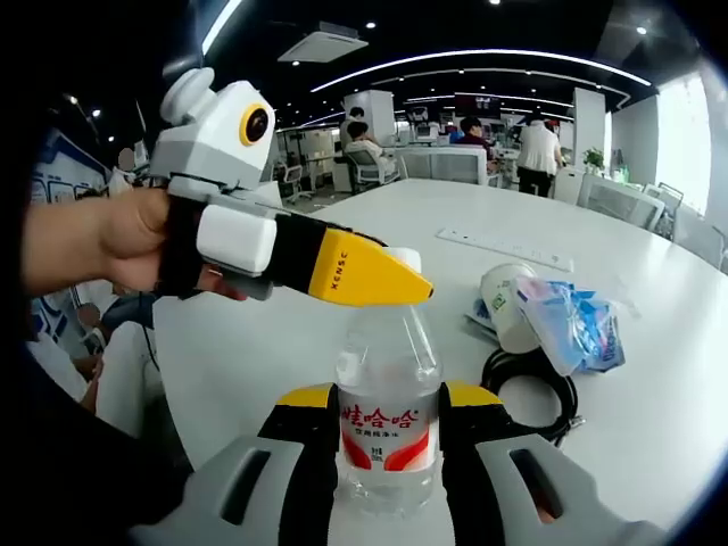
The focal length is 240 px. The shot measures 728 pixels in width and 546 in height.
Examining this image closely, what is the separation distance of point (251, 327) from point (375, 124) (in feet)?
17.383

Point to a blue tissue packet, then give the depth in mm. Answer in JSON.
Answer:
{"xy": [572, 322], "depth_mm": 138}

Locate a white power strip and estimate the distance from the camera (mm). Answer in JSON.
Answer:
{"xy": [501, 242], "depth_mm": 477}

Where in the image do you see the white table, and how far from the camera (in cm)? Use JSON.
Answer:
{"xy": [239, 330], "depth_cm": 31.4}

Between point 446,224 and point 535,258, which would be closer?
point 535,258

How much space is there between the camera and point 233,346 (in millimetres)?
286

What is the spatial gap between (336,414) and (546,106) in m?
6.204

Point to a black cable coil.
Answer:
[535,398]

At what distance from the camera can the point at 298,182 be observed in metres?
4.254

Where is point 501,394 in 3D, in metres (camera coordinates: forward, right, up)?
(0.201, 0.117, -0.116)

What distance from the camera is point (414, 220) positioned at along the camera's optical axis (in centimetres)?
62.2

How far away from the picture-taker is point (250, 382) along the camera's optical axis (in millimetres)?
236

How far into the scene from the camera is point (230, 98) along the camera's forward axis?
0.265ft

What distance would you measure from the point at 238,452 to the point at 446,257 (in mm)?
435

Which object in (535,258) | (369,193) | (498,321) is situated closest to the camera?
(498,321)

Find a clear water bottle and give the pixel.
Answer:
[386,387]

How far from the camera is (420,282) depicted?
10.4 cm

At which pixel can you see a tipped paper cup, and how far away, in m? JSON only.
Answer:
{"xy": [509, 305], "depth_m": 0.218}

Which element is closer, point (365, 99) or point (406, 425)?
point (406, 425)

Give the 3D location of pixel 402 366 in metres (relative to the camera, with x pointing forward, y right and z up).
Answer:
(0.101, 0.008, -0.039)

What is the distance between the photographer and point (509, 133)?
3600 mm

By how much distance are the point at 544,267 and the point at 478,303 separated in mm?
208

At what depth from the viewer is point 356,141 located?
262.5cm
